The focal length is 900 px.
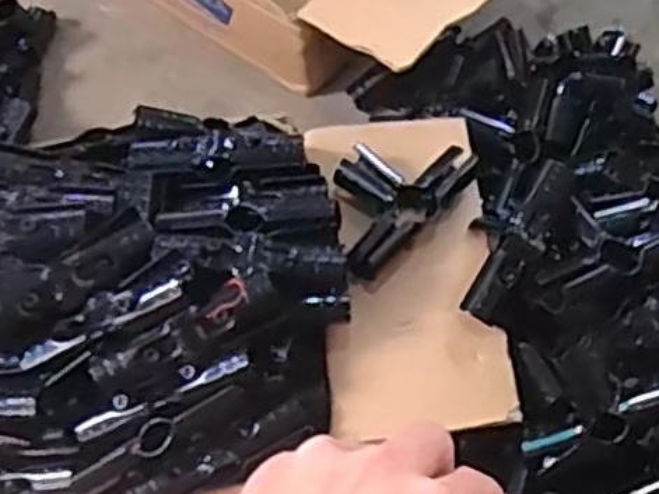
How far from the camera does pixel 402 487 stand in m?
0.302

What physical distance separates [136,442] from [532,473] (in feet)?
0.919

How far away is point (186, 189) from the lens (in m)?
0.693

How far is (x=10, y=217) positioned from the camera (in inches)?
25.99

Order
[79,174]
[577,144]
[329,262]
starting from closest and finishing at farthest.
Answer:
[329,262] < [79,174] < [577,144]

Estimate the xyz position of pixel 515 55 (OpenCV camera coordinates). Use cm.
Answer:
(17.9, -18.4, 84.5)

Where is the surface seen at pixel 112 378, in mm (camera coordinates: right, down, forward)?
(-142, 87, 616)

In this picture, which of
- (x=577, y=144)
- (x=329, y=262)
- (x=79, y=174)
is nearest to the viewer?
(x=329, y=262)

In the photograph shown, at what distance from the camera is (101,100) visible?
96.2 cm

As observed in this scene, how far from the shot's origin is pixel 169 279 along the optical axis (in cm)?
60.5

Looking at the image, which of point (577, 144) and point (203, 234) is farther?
point (577, 144)

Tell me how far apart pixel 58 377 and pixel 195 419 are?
9.6 cm

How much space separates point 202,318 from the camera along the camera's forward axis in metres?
0.608

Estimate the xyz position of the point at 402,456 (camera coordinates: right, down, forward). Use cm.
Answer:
(2.6, 7.3, 31.5)

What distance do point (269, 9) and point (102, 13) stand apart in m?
0.260

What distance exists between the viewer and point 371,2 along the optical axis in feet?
2.549

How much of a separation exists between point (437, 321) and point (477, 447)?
0.100 metres

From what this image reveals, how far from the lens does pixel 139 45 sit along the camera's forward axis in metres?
0.981

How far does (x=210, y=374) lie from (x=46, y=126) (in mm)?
464

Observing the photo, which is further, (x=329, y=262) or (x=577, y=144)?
(x=577, y=144)

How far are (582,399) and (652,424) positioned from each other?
0.172 feet

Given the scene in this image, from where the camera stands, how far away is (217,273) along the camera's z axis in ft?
2.043
